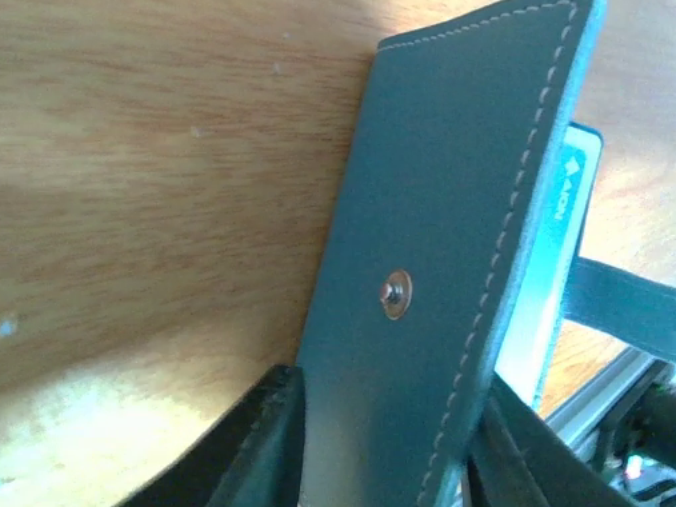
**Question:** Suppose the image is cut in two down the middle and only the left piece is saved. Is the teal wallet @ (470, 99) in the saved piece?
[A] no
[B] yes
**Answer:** [A]

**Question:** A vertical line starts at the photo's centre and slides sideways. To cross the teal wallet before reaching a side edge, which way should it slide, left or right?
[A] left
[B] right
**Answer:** [B]

